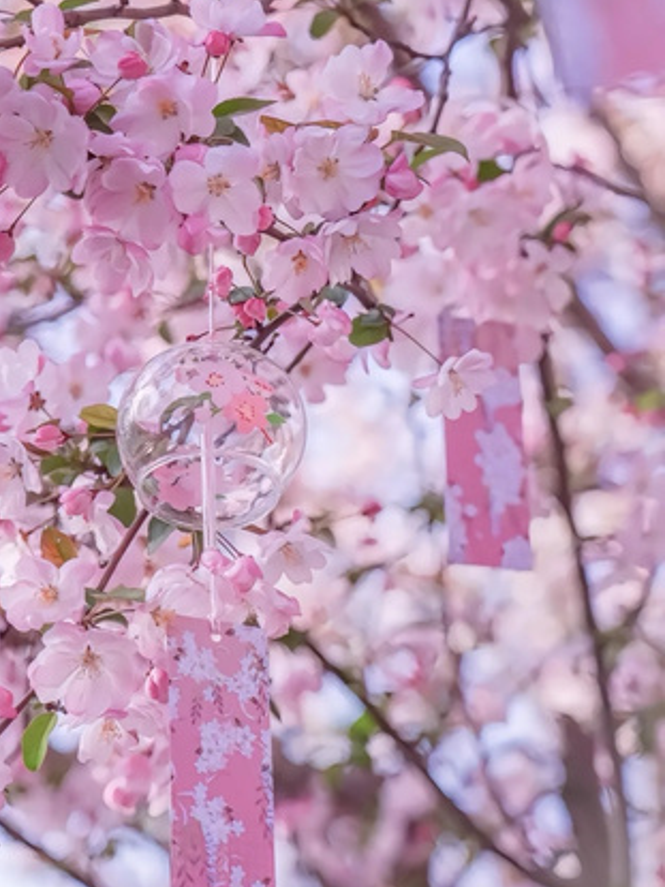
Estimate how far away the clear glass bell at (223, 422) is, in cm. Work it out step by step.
Endpoints: (217, 339), (219, 532)
Real size: about 8.0 cm
Size in pixels = sqrt((219 - 217)^2 + (532 - 339)^2) = 193 px
Focal length: about 3810 px
Distance from the camera = focal length * real size / size in pixels = 3810 * 8.0 / 193 = 157.9 cm
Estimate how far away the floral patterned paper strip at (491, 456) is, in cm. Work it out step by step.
Endpoints: (472, 320), (487, 566)
Real size: about 11.5 cm
Size in pixels = sqrt((487 - 472)^2 + (566 - 320)^2) = 246 px
Distance from the camera = focal length * real size / size in pixels = 3810 * 11.5 / 246 = 178.1 cm
